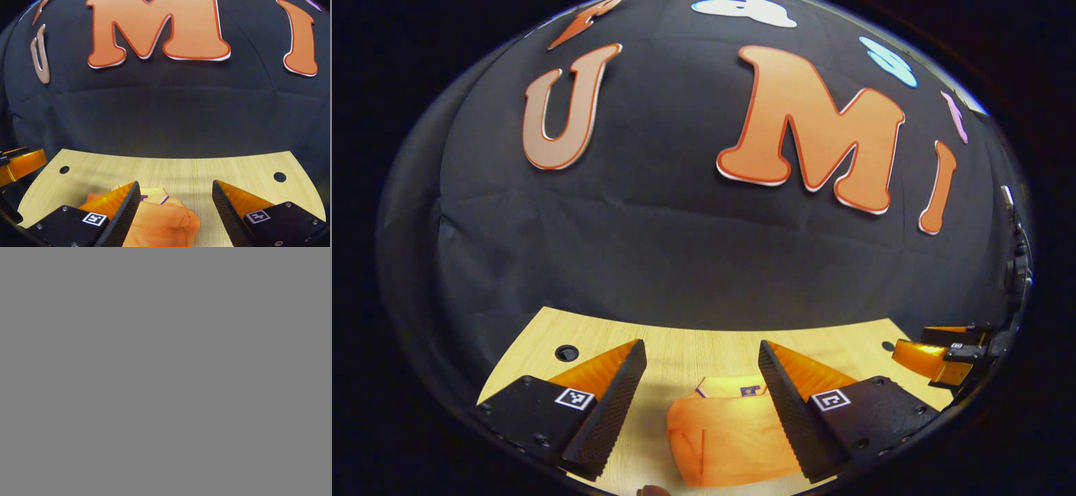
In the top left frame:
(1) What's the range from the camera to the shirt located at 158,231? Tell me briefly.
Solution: Roughly 239mm from the viewpoint.
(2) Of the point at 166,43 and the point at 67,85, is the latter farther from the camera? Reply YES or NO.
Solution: YES
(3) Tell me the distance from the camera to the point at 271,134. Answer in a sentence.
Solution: I'd estimate 388mm.
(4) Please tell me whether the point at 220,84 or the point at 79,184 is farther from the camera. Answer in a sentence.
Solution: The point at 79,184 is deeper.
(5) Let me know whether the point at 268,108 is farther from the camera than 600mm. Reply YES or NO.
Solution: NO
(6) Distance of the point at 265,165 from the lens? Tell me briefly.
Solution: Roughly 394mm from the viewpoint.
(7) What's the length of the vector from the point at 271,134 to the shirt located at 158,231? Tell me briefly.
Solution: About 484mm.
